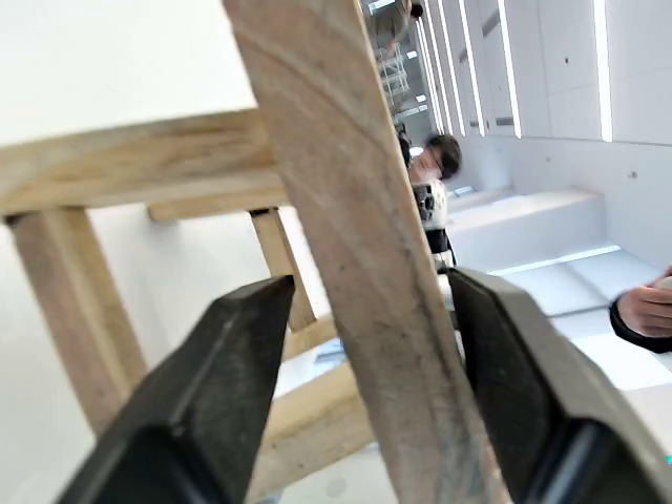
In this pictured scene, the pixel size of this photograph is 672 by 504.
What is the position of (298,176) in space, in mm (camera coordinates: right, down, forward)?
(-12, -22, 77)

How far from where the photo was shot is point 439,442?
8.2 centimetres

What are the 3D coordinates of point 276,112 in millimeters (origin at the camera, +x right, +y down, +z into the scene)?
(-17, -36, 74)

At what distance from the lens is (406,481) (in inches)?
3.36

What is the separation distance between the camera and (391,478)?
86 millimetres

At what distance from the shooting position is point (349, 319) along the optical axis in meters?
0.080

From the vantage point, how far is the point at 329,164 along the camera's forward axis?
0.249ft

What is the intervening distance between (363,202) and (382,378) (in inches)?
1.76

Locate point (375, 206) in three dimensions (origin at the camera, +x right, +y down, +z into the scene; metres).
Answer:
(0.006, -0.015, 0.075)

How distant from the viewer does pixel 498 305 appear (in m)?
0.065

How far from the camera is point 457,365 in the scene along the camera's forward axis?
0.255ft

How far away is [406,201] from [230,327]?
0.048 m

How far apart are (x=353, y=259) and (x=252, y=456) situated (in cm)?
5.0

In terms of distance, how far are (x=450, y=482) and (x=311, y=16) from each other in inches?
4.60

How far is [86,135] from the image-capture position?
96 mm

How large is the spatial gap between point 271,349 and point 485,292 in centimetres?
5.4

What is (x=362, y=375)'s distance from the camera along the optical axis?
82mm
